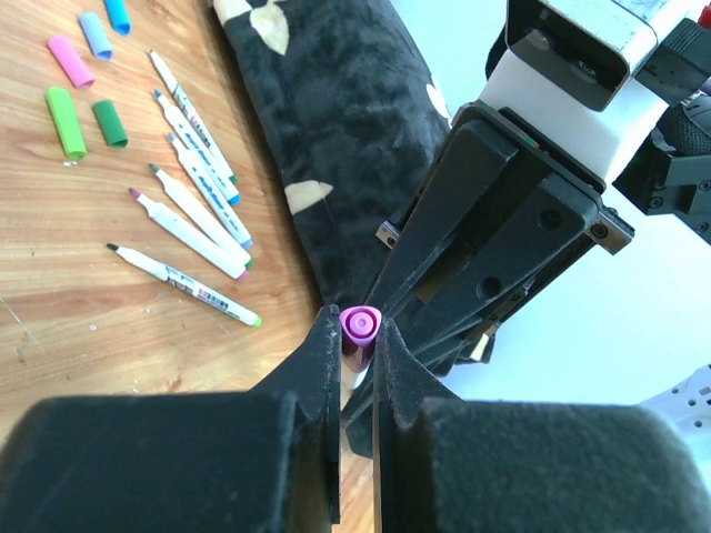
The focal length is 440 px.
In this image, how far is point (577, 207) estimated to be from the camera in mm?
143

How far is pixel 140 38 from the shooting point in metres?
0.374

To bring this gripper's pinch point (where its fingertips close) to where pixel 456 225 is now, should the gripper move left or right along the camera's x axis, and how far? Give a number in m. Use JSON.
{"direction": "right", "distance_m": 0.037}

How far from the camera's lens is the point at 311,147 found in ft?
1.545

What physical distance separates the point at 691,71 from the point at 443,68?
70.9 cm

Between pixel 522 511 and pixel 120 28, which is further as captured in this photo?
pixel 120 28

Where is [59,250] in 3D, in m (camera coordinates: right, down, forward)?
(-0.161, -0.011, 0.227)

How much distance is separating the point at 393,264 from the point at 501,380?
0.662 meters

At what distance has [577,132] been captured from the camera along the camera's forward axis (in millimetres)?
151

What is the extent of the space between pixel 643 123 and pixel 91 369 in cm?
26.3

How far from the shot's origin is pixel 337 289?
1.468ft

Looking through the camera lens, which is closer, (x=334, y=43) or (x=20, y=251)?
(x=20, y=251)

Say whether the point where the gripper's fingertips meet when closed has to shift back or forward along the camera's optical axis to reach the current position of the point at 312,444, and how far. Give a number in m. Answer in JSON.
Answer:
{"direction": "back", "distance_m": 0.101}

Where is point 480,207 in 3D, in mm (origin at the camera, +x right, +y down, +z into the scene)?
(45, -24, 165)

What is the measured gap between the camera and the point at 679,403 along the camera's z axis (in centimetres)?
37.5

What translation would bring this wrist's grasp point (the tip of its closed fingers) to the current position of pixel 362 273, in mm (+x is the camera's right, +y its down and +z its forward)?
(1, -15, 290)

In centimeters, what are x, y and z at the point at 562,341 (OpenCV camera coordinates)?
(33.6, 11.9, 72.5)

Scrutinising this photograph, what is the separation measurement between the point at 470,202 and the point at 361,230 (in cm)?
29.2

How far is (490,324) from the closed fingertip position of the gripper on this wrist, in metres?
0.080

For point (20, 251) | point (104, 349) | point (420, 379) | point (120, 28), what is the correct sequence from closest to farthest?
point (420, 379)
point (20, 251)
point (104, 349)
point (120, 28)

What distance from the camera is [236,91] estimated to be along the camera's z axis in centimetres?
50.9

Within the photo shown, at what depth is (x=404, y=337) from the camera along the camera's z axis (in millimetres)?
172

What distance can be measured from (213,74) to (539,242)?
0.445 m

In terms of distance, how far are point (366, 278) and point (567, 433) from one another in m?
0.404

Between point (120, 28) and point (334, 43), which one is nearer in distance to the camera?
point (120, 28)

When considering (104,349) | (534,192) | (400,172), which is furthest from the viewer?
(400,172)

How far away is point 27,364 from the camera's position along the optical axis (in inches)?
7.56
